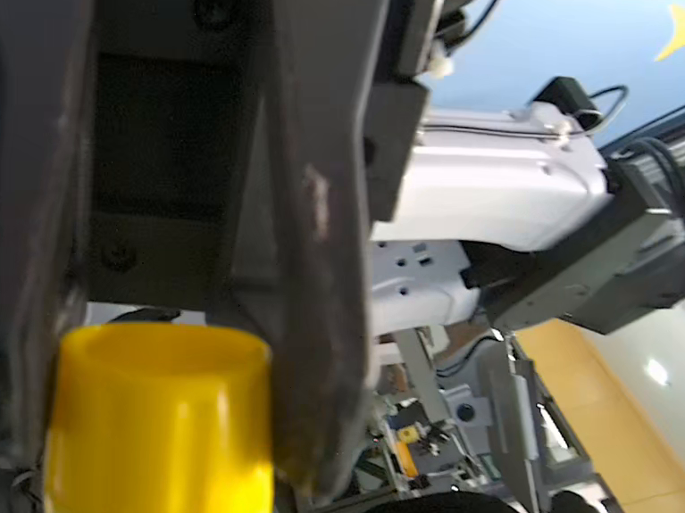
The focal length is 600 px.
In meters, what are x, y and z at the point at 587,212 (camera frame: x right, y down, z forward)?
(0.127, -0.022, 0.400)

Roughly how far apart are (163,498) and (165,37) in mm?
76

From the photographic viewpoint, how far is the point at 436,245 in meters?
0.424

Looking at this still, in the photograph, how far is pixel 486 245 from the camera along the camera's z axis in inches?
17.37

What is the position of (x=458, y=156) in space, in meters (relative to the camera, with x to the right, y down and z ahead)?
(0.054, -0.048, 0.347)

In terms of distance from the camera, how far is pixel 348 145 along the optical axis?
0.082 m

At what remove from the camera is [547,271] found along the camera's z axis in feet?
1.404

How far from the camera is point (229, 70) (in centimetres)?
11.2

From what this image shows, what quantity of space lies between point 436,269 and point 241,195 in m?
0.316

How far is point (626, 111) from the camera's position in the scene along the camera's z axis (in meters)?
0.840

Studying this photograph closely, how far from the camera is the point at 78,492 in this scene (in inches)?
2.20

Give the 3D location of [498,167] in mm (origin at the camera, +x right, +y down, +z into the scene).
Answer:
(74, -43, 357)

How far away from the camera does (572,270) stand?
1.391 ft

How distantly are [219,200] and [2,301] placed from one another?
0.237 feet

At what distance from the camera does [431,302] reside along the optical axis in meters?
0.431
